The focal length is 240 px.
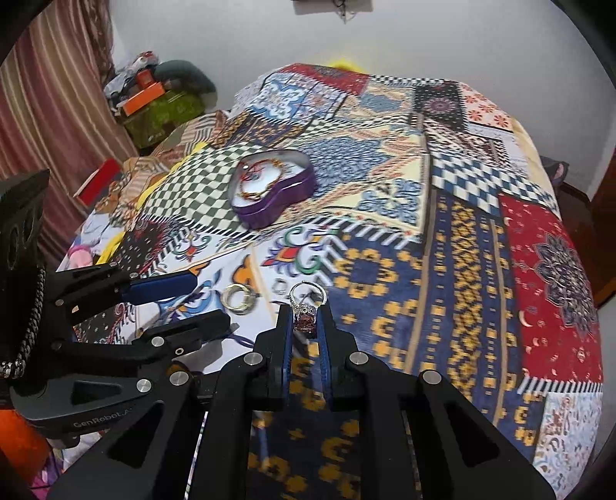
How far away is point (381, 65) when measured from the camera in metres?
0.94

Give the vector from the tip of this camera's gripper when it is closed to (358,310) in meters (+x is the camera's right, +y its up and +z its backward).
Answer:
(0.033, 0.003, -0.007)

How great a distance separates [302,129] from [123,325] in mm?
454

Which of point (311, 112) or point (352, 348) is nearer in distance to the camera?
point (352, 348)

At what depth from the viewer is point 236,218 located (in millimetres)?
270

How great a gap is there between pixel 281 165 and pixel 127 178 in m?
0.88

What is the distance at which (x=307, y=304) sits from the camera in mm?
146

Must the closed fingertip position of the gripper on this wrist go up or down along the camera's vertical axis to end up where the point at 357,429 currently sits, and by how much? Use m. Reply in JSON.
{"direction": "down", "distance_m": 0.044}

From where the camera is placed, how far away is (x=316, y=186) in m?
0.26

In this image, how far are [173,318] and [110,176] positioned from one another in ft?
3.83

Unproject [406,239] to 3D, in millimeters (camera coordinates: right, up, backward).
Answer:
(80, 11, -166)

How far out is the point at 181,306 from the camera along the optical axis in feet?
0.54

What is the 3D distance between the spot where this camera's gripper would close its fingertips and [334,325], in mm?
34

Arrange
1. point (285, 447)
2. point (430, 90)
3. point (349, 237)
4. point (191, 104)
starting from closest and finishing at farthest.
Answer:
1. point (285, 447)
2. point (349, 237)
3. point (430, 90)
4. point (191, 104)

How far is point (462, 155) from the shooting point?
230 millimetres

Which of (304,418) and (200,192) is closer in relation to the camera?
(304,418)

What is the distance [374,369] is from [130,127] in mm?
1912

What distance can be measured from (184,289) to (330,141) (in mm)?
266

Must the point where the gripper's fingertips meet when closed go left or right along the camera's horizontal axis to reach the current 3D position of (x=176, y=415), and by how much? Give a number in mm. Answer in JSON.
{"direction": "left", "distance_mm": 35}

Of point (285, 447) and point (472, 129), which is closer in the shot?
point (285, 447)

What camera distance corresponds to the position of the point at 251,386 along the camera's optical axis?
0.07m

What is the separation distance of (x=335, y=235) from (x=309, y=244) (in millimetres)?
20

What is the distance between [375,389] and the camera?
2.42 inches

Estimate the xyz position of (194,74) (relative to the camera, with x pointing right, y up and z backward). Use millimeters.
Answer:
(-698, 1185, -1115)

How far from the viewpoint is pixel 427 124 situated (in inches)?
12.99

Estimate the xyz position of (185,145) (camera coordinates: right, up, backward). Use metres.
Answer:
(-0.496, 0.470, -0.865)

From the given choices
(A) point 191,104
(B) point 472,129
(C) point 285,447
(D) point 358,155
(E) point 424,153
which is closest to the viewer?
(C) point 285,447
